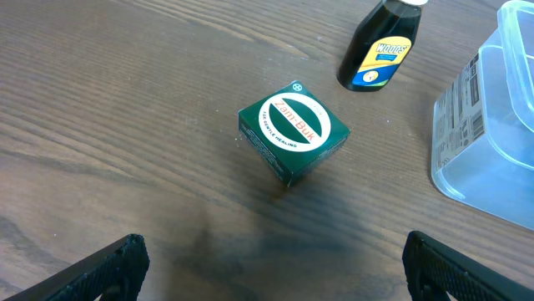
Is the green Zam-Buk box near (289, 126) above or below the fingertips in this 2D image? above
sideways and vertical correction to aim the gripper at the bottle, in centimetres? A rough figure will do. 9 cm right; 5 cm up
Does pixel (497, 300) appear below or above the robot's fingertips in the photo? below
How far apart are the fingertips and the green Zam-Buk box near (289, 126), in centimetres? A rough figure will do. 12 cm
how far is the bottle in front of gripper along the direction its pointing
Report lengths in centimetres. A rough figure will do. 17 cm
